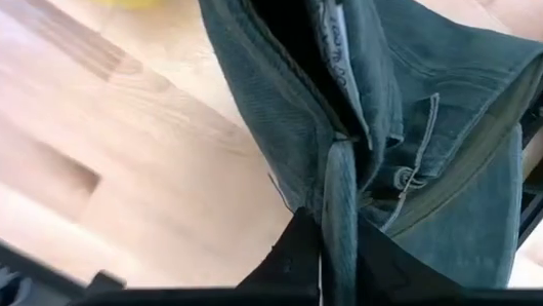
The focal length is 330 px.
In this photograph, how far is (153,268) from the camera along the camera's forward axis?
292 millimetres

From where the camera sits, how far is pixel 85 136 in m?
0.271

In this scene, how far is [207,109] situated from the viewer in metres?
0.269

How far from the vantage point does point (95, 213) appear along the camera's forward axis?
0.282 m

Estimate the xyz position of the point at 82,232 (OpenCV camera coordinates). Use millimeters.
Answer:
(-160, 68, 285)

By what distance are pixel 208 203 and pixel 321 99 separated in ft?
0.703

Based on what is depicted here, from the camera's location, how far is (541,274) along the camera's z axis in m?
0.295

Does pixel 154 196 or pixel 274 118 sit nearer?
pixel 274 118

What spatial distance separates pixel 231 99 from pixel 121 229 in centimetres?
14.5

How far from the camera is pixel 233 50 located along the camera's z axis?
0.102m

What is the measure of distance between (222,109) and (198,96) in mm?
22

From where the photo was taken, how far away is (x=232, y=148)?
10.84 inches

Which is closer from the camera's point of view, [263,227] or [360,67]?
[360,67]

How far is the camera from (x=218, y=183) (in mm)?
280

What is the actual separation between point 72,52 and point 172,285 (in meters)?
0.208

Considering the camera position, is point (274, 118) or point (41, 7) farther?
point (41, 7)

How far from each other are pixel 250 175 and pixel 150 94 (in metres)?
0.102

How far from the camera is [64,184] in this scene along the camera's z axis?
10.92 inches

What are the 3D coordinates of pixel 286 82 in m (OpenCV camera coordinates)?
(0.004, -0.019, 0.091)

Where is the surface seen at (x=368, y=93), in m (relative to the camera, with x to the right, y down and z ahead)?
(0.027, -0.016, 0.091)

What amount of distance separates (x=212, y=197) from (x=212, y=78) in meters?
0.098
